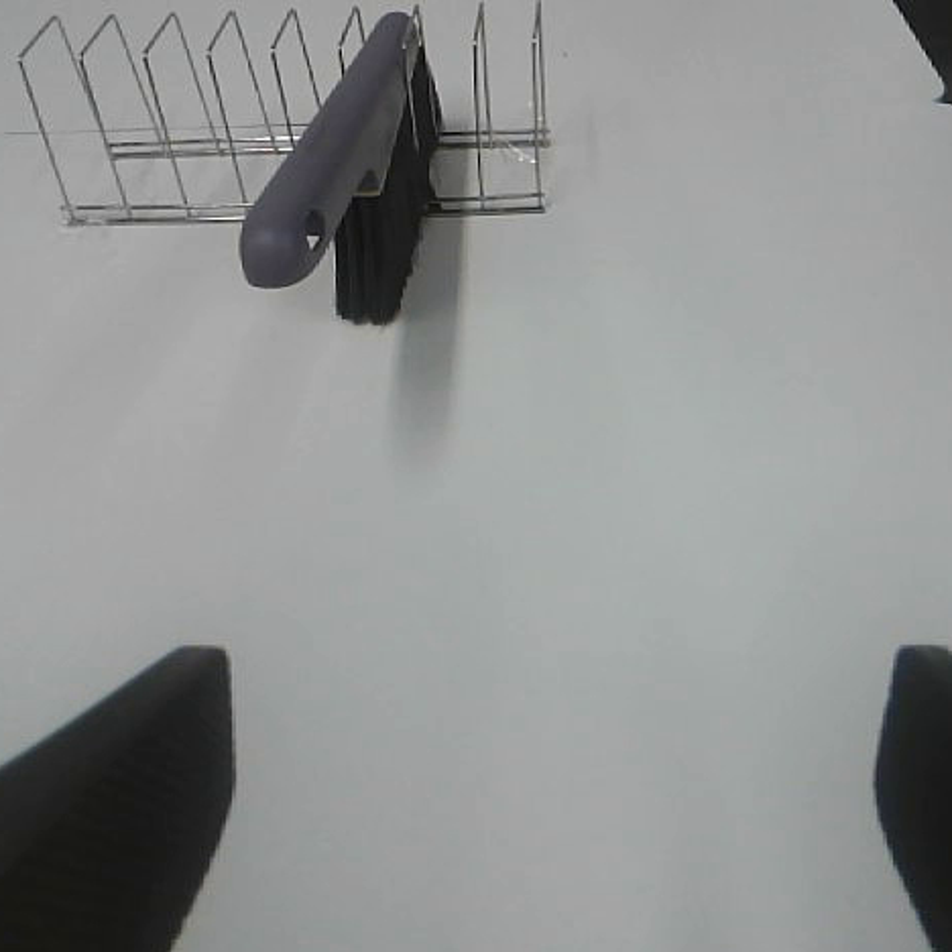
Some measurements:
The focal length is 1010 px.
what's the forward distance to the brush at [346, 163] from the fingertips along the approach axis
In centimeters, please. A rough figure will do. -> 37 cm
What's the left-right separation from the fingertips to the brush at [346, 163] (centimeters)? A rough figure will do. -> 9 cm left
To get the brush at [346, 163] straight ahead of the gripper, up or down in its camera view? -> up
